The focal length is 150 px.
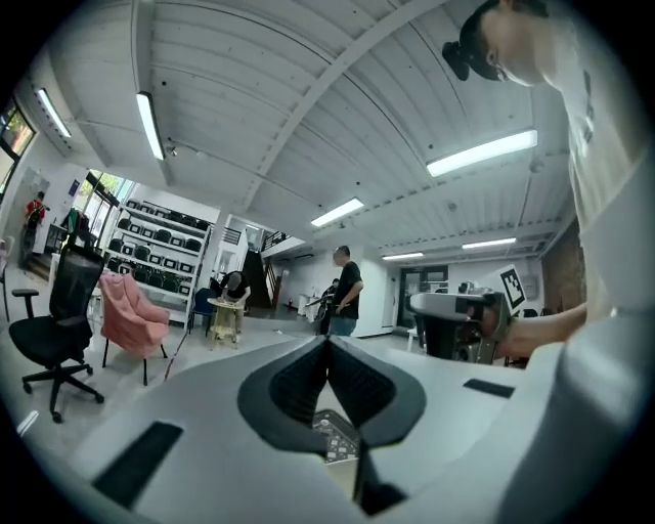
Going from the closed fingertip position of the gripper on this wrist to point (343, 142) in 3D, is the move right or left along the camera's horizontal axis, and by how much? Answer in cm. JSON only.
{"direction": "right", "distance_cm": 18.8}

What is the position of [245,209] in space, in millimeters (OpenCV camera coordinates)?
(-1908, -1238, 3250)

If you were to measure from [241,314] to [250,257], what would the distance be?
3.616 m

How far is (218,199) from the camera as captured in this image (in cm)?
295.7

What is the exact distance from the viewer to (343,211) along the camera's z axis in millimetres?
2382

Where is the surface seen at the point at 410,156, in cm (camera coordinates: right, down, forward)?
(105.2, -134.0, 157.9)

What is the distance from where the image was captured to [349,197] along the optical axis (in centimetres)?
265.1

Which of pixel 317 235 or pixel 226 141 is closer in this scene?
pixel 226 141

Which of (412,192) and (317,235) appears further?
(317,235)

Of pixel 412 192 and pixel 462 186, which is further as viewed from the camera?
pixel 412 192

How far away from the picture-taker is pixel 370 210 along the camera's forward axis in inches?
115.21

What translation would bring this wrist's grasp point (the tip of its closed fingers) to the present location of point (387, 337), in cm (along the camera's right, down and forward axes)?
(198.8, 243.7, 454.3)

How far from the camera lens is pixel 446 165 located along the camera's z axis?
3.894 ft

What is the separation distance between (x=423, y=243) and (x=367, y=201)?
90.32 inches

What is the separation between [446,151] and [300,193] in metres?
2.385

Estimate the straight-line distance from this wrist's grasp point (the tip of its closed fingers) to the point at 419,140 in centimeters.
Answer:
216.9

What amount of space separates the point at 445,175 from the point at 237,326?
4.121m

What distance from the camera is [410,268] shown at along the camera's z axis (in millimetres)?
5491

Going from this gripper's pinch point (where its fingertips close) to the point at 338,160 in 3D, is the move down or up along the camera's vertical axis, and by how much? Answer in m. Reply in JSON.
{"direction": "up", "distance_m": 1.448}

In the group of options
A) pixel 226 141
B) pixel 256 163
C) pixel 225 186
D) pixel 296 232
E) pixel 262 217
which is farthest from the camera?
pixel 296 232

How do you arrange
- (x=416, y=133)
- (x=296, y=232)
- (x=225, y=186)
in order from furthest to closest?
1. (x=296, y=232)
2. (x=225, y=186)
3. (x=416, y=133)

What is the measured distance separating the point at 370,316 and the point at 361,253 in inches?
77.57

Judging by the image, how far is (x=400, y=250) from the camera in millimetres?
4361

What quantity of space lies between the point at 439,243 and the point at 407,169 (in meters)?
2.613

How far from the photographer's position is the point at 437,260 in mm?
4722

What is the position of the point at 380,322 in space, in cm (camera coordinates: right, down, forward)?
(174.7, 200.1, 476.1)

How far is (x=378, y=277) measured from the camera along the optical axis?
15.908 ft
